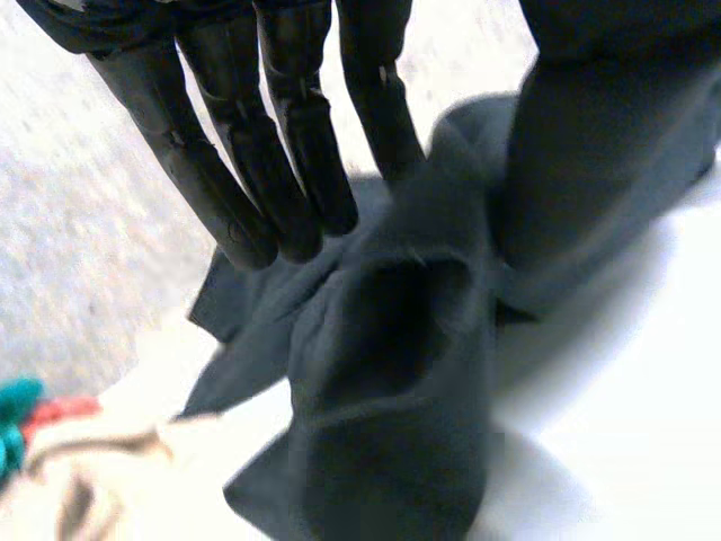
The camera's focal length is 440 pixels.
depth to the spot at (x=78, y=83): 20.8 in
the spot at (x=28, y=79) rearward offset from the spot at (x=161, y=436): 7.6 in
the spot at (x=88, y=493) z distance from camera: 11.2 in
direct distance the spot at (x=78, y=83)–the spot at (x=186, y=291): 11.2 in
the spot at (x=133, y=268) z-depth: 22.8 in
